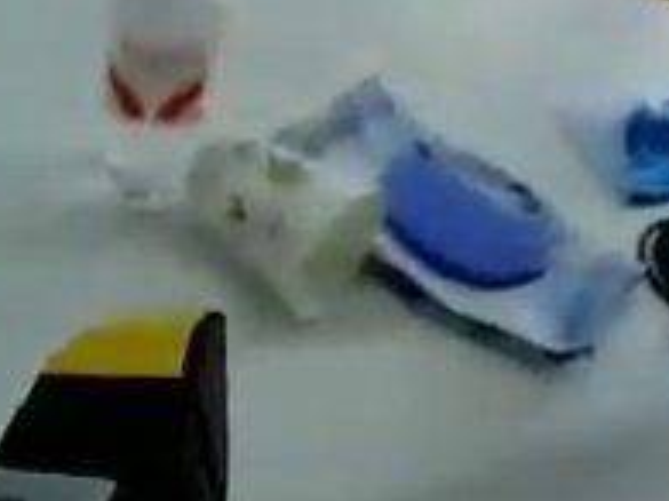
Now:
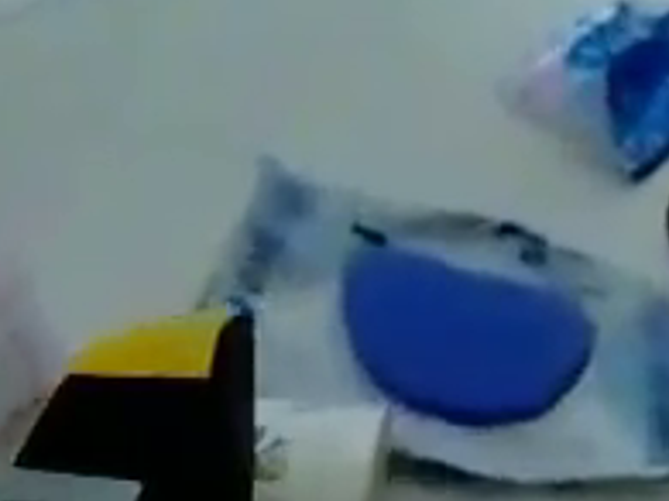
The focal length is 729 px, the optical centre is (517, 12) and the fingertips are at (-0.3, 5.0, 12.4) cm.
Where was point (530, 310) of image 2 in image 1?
[509, 232]
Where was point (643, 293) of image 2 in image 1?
[598, 258]
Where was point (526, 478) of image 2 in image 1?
[459, 311]
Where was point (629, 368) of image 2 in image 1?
[563, 290]
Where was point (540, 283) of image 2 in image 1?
[524, 221]
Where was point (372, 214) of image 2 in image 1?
[429, 139]
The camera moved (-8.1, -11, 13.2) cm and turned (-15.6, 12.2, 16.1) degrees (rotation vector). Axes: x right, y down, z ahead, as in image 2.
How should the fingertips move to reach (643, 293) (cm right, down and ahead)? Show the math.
In image 1: (598, 258)
Lens distortion: noticeable, but triangulation still works here
Corrected for the turn = (598, 258) rotated by (15.6, -12.2, -16.1) degrees = (478, 43)
Parallax in y = 43 − 293 = -250 px
Pixels from centre = 43 − 12 = 31 px
Depth = (focal length × move down − pixels from centre × move ahead) ÷ parallax = (729 × (-11) − 31 × 13.2) ÷ (-250) = (-8019 − 409.2) ÷ (-250) = -8428.2 ÷ (-250) = 33.7 cm
Right of the camera ≈ 6.2 cm
Down from the camera ≈ 13.8 cm
From the fingertips = (right, down, depth) − fingertips = (6.2, 13.8, 33.7) − (-0.3, 5.0, 12.4) = (6.5, 8.8, 21.3) cm
Between the fingers? no
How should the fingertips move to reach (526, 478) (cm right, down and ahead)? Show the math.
In image 1: (459, 311)
Lens distortion: too large to triangulate
Estimated depth ≈ 23.7 cm
Right of the camera ≈ 0.3 cm
Down from the camera ≈ 17.8 cm
From the fingertips = (right, down, depth) − fingertips = (0.3, 17.8, 23.7) − (-0.3, 5.0, 12.4) = (0.6, 12.8, 11.3) cm
Between the fingers? no
